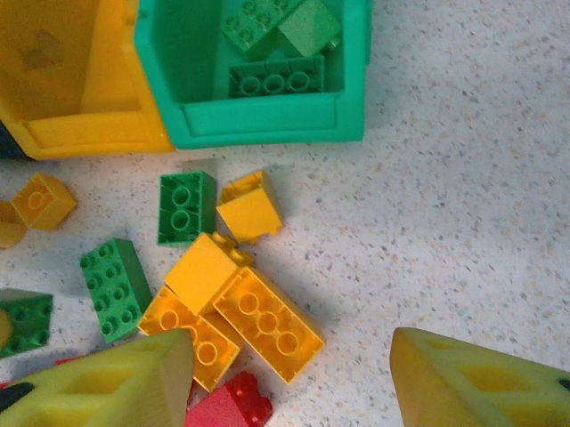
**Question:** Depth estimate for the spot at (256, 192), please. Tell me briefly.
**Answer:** About 20.5 cm.

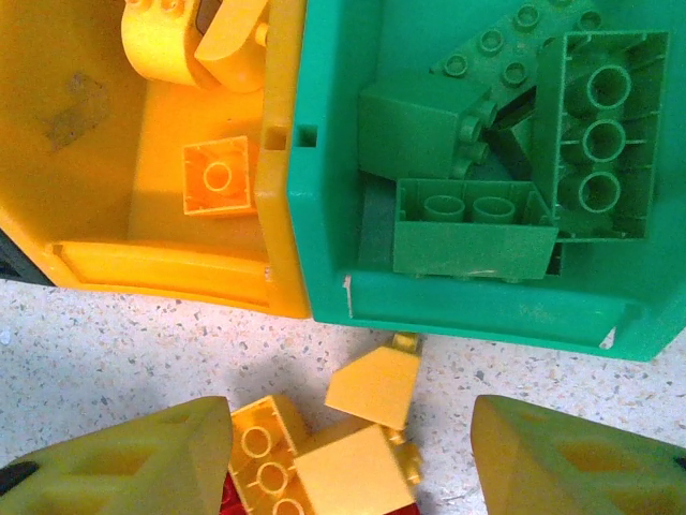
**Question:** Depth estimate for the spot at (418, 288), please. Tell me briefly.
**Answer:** About 14.3 cm.

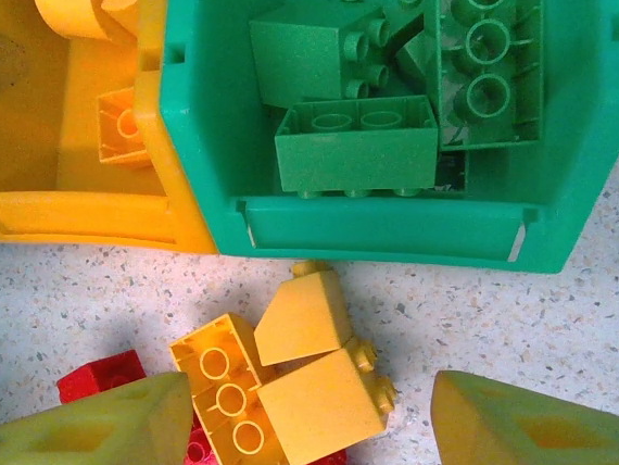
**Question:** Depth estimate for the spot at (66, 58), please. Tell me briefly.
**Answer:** About 22.4 cm.

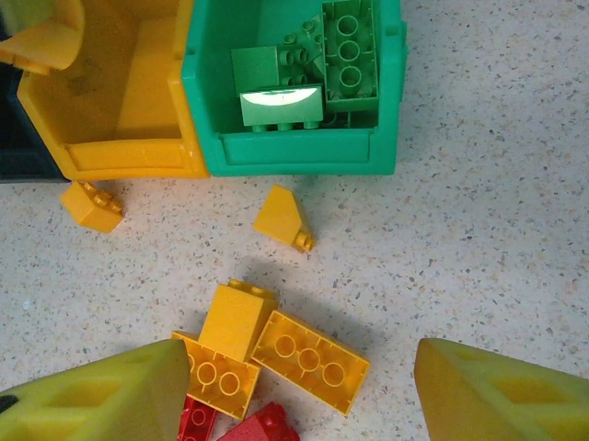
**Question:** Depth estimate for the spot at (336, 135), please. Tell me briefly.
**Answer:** About 21.1 cm.

